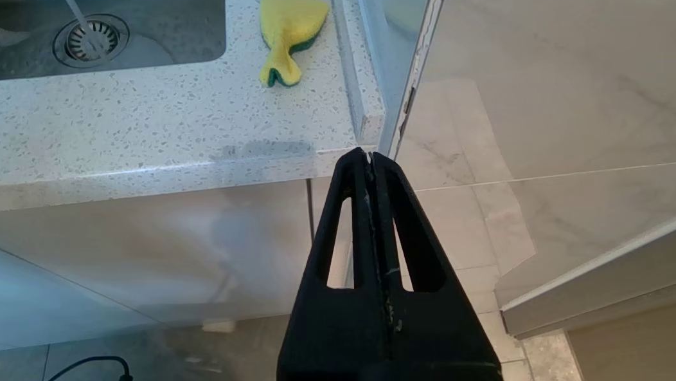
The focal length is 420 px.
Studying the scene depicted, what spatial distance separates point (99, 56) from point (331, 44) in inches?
18.35

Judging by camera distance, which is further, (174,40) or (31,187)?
(174,40)

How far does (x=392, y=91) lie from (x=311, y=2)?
0.502 ft

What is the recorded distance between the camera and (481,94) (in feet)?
0.827

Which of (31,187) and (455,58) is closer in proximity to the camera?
(455,58)

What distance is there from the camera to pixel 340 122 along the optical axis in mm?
331

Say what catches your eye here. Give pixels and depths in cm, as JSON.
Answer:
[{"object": "sponge", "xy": [286, 31], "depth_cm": 34.4}]

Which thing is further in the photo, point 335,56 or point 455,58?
point 335,56

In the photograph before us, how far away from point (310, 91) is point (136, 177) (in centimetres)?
15.2

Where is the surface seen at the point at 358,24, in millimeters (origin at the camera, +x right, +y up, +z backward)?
(16, 130, -325)

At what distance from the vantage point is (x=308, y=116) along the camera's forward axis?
33.1cm

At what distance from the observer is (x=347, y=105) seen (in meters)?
0.339

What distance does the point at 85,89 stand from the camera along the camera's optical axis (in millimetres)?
328

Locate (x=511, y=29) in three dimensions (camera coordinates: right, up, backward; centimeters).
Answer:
(8.7, 8.1, -20.8)

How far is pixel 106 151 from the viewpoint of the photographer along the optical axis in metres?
0.307

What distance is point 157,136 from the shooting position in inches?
12.39

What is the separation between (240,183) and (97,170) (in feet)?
0.339

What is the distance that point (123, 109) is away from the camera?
1.060 feet
